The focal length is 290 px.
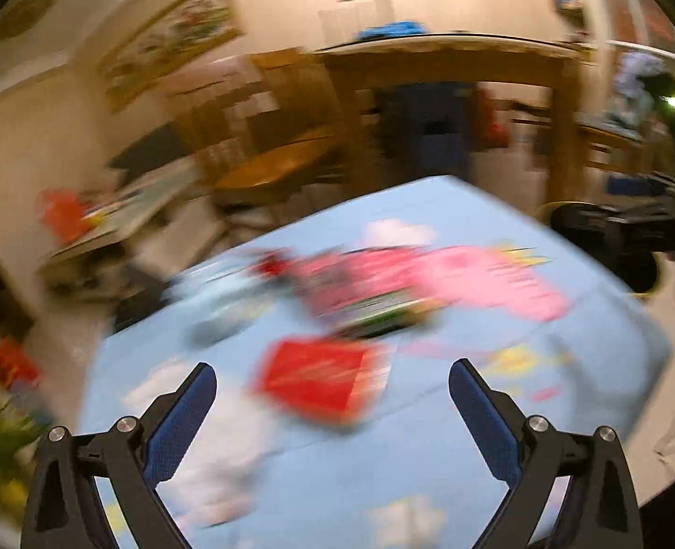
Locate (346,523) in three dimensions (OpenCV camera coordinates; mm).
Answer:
(7, 153, 128)

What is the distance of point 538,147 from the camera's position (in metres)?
1.439

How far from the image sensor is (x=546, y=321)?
0.200 metres

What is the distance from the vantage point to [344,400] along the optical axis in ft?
0.632

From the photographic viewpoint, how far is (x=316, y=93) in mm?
1364

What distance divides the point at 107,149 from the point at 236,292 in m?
3.783

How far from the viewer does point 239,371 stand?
24.5 centimetres

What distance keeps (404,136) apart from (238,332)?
1.412 meters

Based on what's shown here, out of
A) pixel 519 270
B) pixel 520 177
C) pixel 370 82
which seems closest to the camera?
pixel 519 270

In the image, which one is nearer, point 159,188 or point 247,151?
point 247,151

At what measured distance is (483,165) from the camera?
1622 mm

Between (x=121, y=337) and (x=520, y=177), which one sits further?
(x=520, y=177)

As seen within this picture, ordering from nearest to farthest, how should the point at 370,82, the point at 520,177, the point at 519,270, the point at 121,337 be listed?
the point at 519,270 → the point at 121,337 → the point at 370,82 → the point at 520,177

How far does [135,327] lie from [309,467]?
335 mm

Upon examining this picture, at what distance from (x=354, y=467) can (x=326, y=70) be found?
896mm

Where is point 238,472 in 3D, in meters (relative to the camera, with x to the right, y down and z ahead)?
(-0.074, 0.148, 0.168)

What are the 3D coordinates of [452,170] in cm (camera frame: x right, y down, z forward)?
(63.5, -57.7, 142.3)

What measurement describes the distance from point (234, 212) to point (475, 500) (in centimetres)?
115.5

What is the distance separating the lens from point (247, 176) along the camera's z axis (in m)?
0.889

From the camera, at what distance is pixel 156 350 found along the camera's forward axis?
292mm

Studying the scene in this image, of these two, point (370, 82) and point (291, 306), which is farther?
point (370, 82)

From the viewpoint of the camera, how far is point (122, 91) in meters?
1.979

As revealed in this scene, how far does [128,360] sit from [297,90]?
1.434 meters
